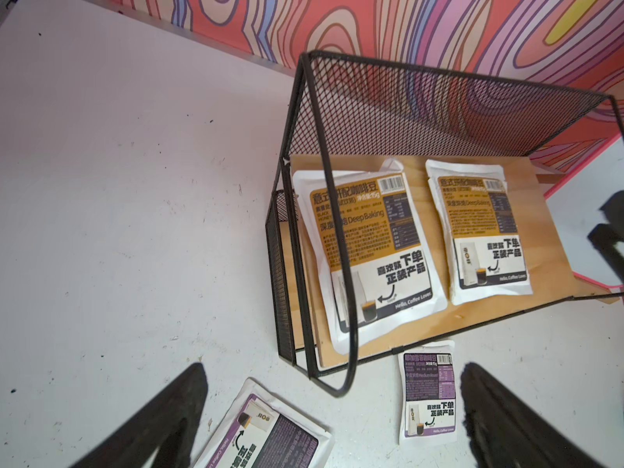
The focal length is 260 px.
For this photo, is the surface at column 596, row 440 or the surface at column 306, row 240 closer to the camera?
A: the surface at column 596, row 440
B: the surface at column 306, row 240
B
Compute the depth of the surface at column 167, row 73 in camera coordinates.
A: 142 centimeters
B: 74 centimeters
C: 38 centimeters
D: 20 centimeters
C
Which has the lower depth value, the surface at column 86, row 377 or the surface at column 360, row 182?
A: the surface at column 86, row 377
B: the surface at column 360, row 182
B
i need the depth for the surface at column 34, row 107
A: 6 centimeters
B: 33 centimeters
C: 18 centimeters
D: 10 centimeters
B
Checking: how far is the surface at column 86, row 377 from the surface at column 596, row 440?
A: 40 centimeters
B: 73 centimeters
B
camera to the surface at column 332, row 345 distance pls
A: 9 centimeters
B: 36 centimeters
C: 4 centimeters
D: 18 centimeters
D
